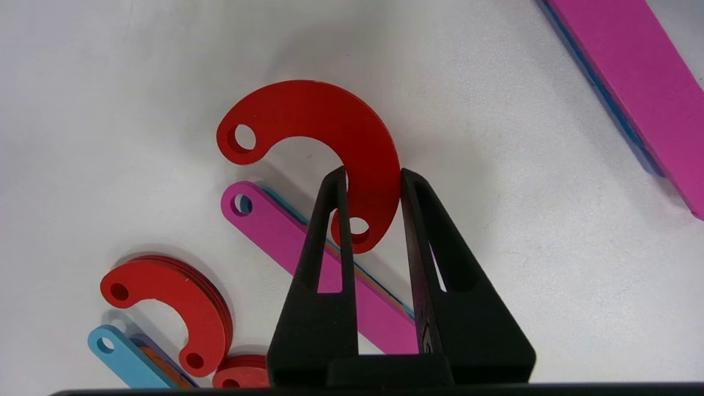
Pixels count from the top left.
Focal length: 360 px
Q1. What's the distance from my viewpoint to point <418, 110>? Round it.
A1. 0.14 m

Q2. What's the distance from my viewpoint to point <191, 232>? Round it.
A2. 0.17 m

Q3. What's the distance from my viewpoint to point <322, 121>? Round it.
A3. 0.12 m

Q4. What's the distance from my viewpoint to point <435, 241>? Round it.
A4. 0.10 m

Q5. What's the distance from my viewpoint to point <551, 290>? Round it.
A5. 0.15 m

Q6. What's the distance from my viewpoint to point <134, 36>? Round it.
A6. 0.15 m

